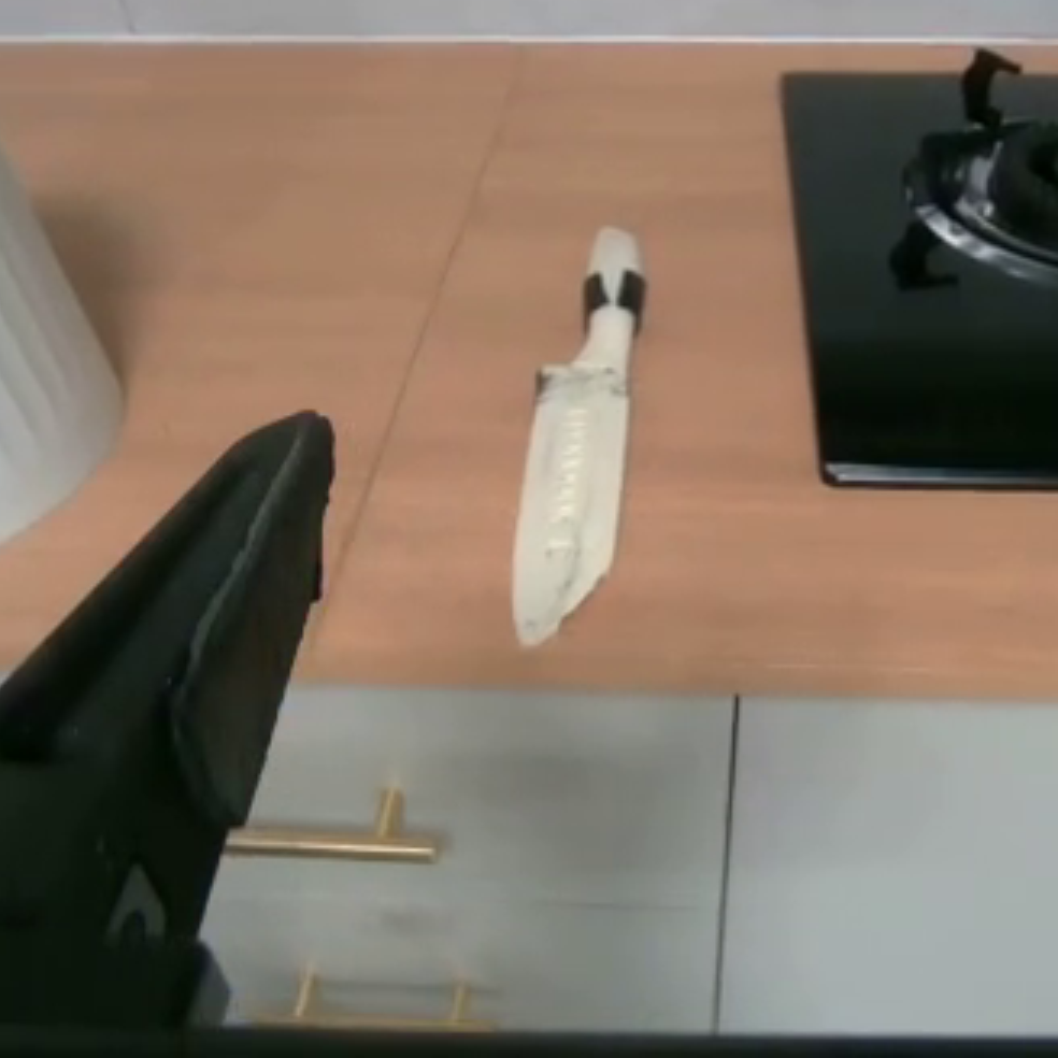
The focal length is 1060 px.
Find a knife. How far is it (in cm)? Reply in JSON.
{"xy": [569, 524], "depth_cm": 40.8}
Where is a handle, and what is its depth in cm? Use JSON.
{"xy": [382, 846], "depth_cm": 46.7}
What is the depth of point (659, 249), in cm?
56.4
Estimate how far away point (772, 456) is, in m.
0.453
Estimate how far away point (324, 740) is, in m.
0.400
